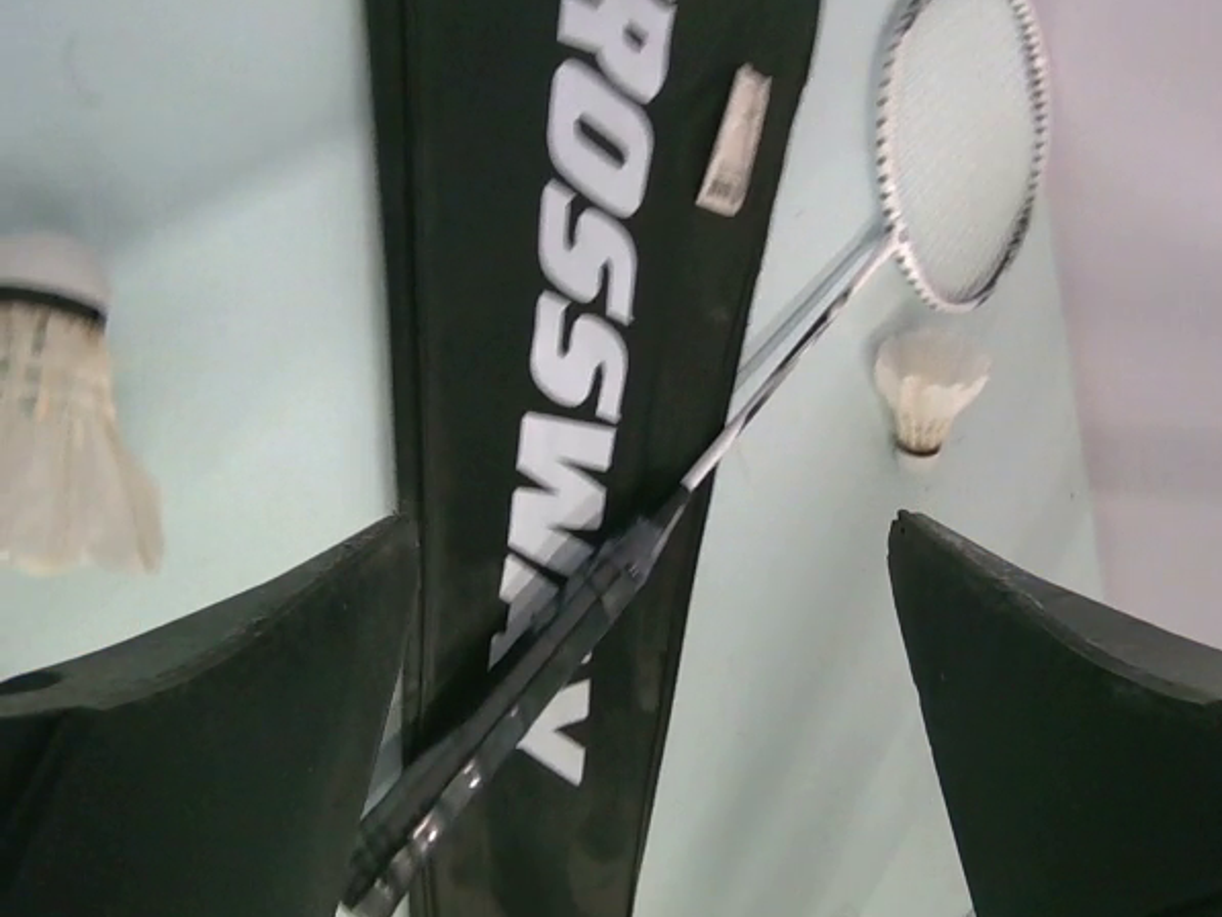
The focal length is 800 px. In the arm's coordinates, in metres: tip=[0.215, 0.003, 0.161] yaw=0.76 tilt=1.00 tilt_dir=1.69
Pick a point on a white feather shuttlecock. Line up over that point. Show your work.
White feather shuttlecock: at (78, 504)
Going straight down, the gripper lands at: (333, 450)
Gap right in the image: about -0.076 m
Gap up in the image: about 0.002 m
Image right, in the arm's axes = (cos(yaw), sin(yaw)) = (cos(0.76), sin(0.76)) = (0.725, 0.689)
Image up, in the arm's axes = (-sin(yaw), cos(yaw)) = (-0.689, 0.725)
Move = gap right * image right + gap up * image up = -0.076 * (0.725, 0.689) + 0.002 * (-0.689, 0.725) = (-0.056, -0.051) m
New position = tip + move = (0.215, 0.003) + (-0.056, -0.051) = (0.159, -0.048) m
Length of the move = sqrt((-0.056)^2 + (-0.051)^2) = 0.076 m
Lined up to begin with (within 0.02 m)? 0.076 >= 0.02, so no
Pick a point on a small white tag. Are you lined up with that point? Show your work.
Small white tag: at (725, 183)
Going straight down, the gripper lands at: (333, 450)
Gap right in the image: about 0.177 m
Gap up in the image: about 0.102 m
Image right, in the arm's axes = (cos(yaw), sin(yaw)) = (cos(0.76), sin(0.76)) = (0.725, 0.689)
Image up, in the arm's axes = (-sin(yaw), cos(yaw)) = (-0.689, 0.725)
Move = gap right * image right + gap up * image up = 0.177 * (0.725, 0.689) + 0.102 * (-0.689, 0.725) = (0.058, 0.196) m
New position = tip + move = (0.215, 0.003) + (0.058, 0.196) = (0.273, 0.199) m
Length of the move = sqrt(0.058^2 + 0.196^2) = 0.204 m
Lined up (within 0.02 m)? 0.204 >= 0.02, so no
